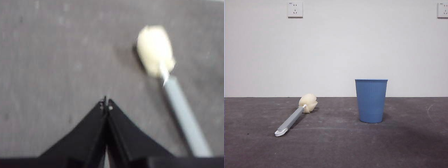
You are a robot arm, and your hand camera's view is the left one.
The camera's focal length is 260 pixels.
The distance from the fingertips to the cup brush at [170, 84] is 268 mm.
